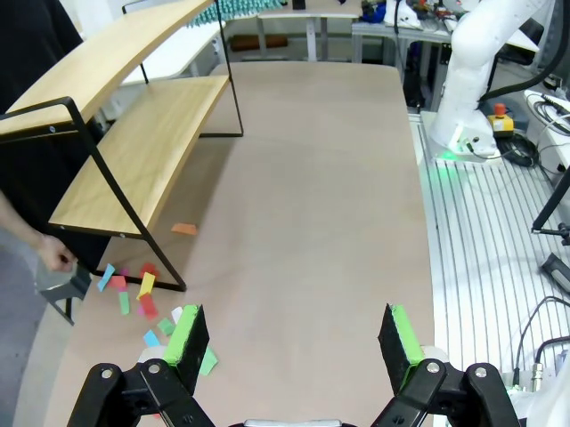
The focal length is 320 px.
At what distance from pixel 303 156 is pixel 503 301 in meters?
0.543

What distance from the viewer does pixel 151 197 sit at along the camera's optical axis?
0.416 meters

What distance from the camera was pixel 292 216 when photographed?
0.581 meters

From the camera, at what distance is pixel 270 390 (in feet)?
1.309

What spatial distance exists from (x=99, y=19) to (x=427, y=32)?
1953 mm

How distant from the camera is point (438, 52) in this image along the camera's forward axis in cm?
169.2

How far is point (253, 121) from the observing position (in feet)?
2.538

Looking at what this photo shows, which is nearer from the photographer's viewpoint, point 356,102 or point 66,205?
point 66,205

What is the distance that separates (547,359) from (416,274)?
15.19 inches

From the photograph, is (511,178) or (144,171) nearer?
(144,171)

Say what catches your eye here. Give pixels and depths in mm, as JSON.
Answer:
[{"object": "table", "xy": [312, 205], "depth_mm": 595}]

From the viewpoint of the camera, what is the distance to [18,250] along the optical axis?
1.698 metres

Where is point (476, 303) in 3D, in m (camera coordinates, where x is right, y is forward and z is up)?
(0.394, 0.583, -0.177)

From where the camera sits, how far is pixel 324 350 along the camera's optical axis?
1.415 feet

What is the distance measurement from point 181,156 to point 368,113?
0.500 metres

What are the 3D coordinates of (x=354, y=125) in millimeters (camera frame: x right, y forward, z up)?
(156, 733, 221)

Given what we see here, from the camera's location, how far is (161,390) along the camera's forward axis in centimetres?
8.4
